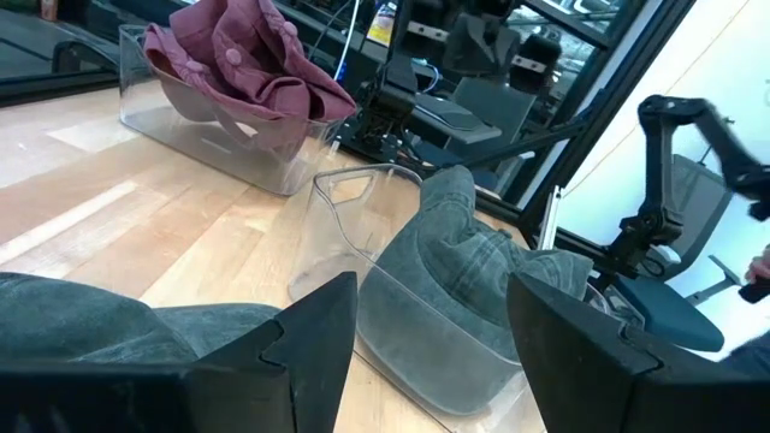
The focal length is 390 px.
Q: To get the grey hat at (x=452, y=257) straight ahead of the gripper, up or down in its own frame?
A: Move down.
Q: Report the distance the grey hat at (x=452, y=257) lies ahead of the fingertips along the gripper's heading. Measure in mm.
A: 205 millimeters forward.
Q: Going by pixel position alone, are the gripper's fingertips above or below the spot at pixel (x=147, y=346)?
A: The gripper's fingertips appear above the spot at pixel (x=147, y=346) in the camera image.
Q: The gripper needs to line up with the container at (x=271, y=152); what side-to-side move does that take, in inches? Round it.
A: From here, 6 inches left.
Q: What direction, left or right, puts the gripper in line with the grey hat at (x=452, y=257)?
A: Looks like right.
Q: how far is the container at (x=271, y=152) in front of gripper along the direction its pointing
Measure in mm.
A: Looks like 379 millimeters.
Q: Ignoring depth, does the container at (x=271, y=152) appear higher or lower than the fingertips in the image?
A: In the image, the container at (x=271, y=152) appears higher than the fingertips.
